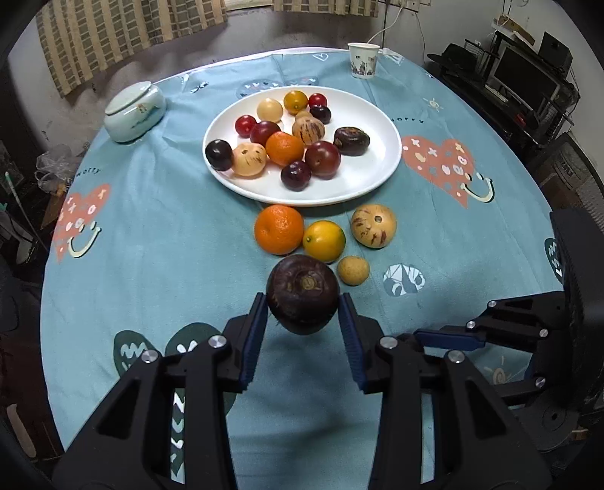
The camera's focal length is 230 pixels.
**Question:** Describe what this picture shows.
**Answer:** A black gripper holds a dark round fruit over a cloth-covered table with a plate of assorted fruit, a few loose fruits, a lidded jar and a cup, with a computer monitor in the background.

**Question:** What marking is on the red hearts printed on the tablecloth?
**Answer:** The red hearts are marked with small white flower-like shapes.

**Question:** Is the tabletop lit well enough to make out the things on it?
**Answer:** Yes, the tabletop is lit well enough to see the things on it clearly.

**Question:** From the camera, how far is the large dark purple fruit at (302,292)?
**Answer:** around 11.5cm

**Question:** How much distance separates the camera from the lidded ceramic jar at (134,107)?
**Answer:** around 27.8cm

**Question:** How far away from the viewer does the small tan fruit at (353,270) sit?
**Answer:** around 19.4cm

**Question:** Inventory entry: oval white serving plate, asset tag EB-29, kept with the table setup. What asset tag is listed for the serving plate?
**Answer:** The serving plate's asset tag is EB-29.

**Question:** Report the point-to-point distance between the large dark purple fruit at (302,292) and the lidded ceramic jar at (134,107).
**Answer:** around 42.5cm

